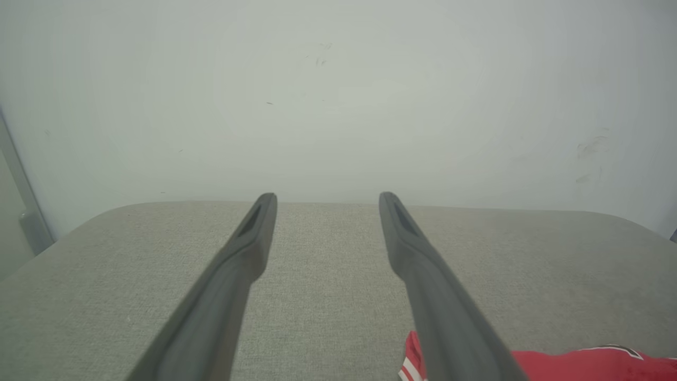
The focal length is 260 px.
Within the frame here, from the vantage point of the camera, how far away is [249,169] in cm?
62.9

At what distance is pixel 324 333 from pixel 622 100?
90.5 centimetres

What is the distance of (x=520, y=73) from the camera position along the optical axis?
1.907ft

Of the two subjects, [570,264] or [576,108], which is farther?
[576,108]

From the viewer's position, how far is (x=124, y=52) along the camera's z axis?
515 mm

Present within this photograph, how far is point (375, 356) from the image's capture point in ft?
0.747

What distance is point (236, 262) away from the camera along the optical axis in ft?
0.232

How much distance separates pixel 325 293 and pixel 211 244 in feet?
0.580

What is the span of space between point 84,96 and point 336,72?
55.7cm

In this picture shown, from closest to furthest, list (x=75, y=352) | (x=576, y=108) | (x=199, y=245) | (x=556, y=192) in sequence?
(x=75, y=352) < (x=199, y=245) < (x=576, y=108) < (x=556, y=192)

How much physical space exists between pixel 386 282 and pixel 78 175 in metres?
0.776

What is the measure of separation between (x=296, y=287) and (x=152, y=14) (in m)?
0.587

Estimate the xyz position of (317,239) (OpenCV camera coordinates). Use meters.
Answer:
(-0.029, 0.085, 0.378)

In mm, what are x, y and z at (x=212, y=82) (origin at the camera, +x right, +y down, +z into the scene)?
(-267, -212, 549)

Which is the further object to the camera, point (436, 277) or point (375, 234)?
point (375, 234)

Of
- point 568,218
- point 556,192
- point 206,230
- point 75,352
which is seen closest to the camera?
point 75,352

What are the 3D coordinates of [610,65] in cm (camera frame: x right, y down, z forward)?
(65.8, -28.1, 58.5)

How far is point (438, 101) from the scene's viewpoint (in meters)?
0.593

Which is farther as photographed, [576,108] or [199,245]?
[576,108]

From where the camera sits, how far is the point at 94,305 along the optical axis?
0.828ft

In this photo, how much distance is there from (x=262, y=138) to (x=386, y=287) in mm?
441

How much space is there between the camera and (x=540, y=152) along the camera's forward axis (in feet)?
2.176

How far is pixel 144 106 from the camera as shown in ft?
1.838
